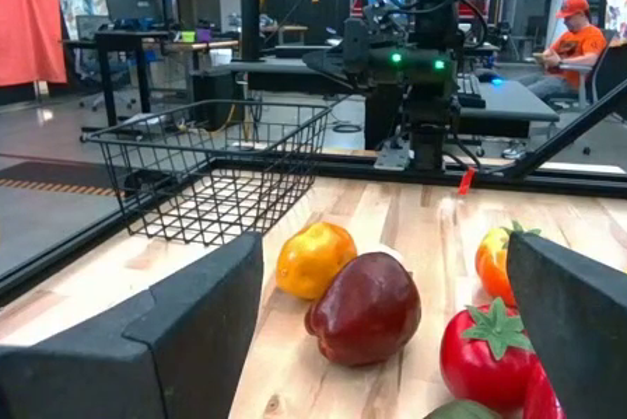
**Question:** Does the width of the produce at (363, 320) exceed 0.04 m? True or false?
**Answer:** True.

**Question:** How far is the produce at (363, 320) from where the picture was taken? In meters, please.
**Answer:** 0.320 m.

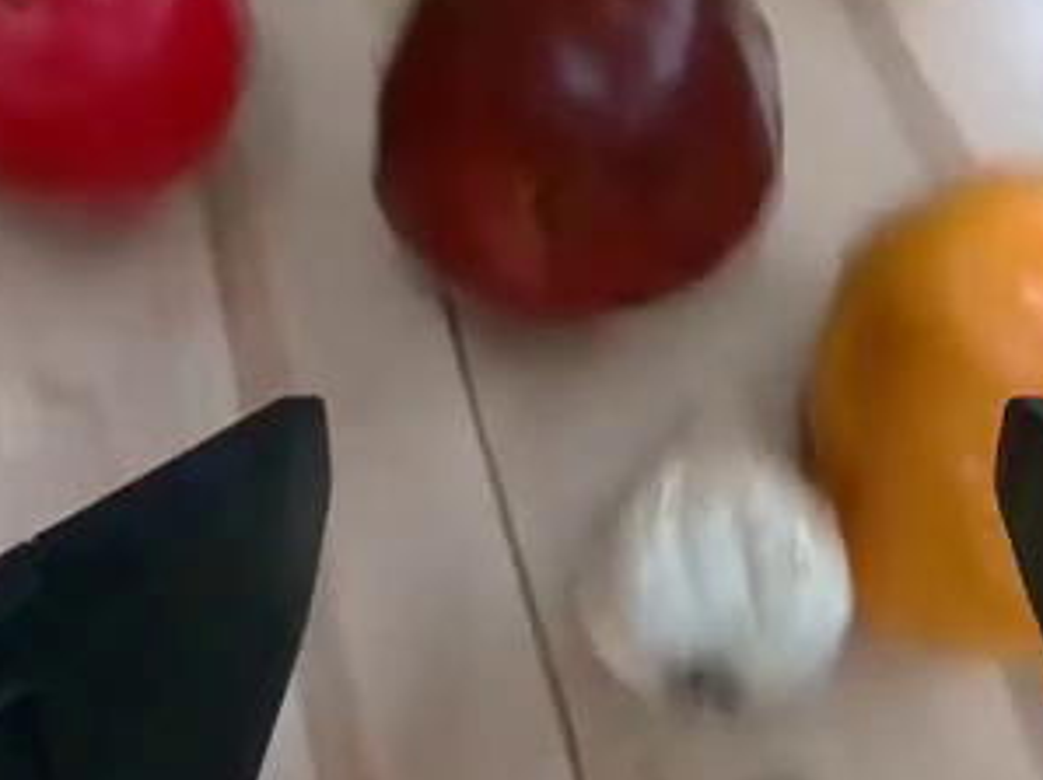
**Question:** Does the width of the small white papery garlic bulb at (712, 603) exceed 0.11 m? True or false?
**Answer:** False.

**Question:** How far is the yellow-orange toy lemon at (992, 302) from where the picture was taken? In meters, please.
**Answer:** 0.190 m.

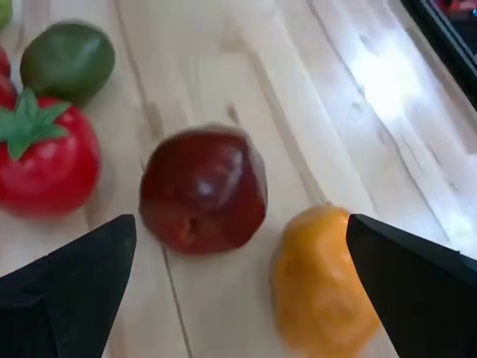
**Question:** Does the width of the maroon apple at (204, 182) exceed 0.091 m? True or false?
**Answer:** False.

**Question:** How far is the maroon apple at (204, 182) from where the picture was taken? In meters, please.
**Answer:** 0.163 m.

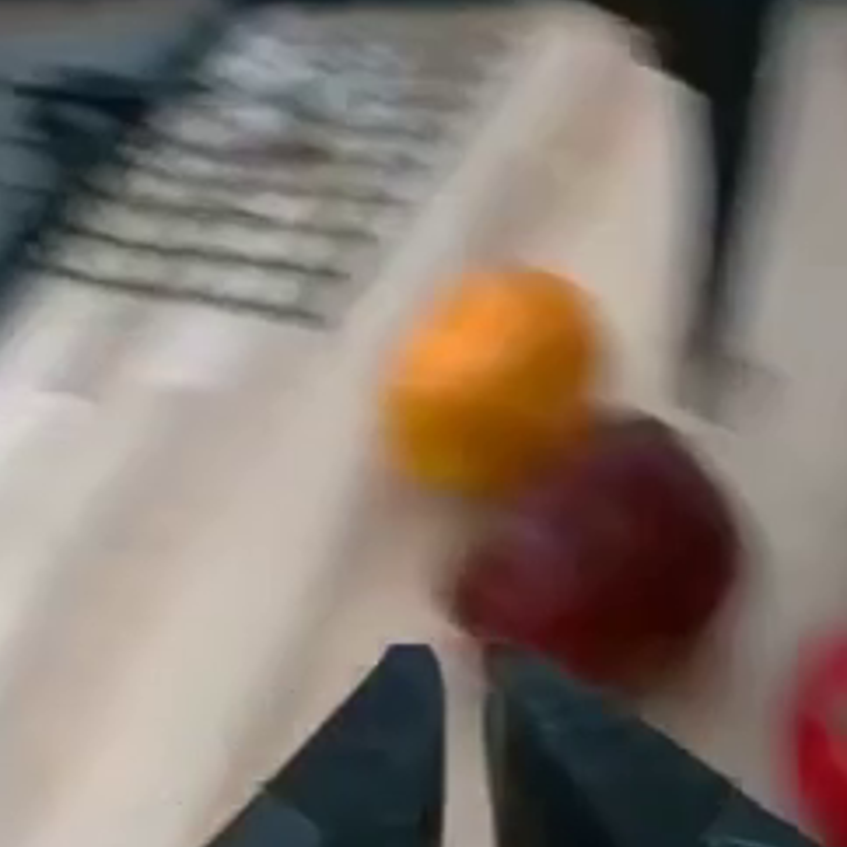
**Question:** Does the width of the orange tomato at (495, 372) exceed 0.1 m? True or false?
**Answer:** False.

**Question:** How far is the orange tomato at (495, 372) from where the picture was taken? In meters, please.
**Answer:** 0.364 m.

